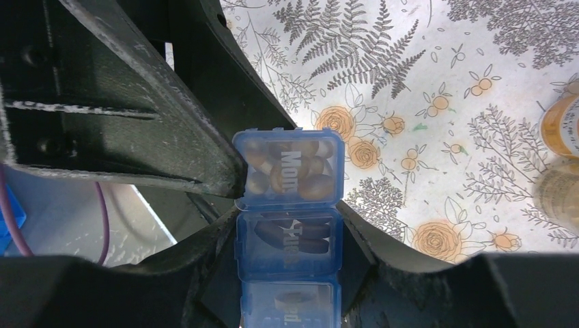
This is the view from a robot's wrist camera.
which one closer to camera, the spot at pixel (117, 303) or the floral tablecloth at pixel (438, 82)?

the spot at pixel (117, 303)

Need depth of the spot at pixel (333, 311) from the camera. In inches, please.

4.6 inches

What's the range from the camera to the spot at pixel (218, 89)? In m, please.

0.144 meters

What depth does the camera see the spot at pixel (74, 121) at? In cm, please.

10.9 centimeters

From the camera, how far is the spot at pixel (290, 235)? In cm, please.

11.5 centimeters

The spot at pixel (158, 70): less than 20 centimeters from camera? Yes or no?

yes

